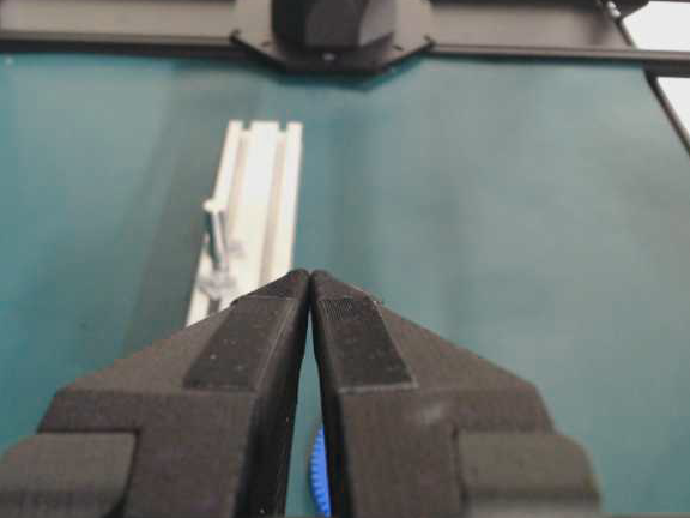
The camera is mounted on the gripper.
the pins at (215, 232) depth (from camera)	48 cm.
the surface at (353, 494) camera distance	9 cm.
the surface at (506, 104) camera range	75 cm.
the surface at (370, 384) depth (from camera)	10 cm.
camera-to-surface at (138, 113) distance	72 cm.
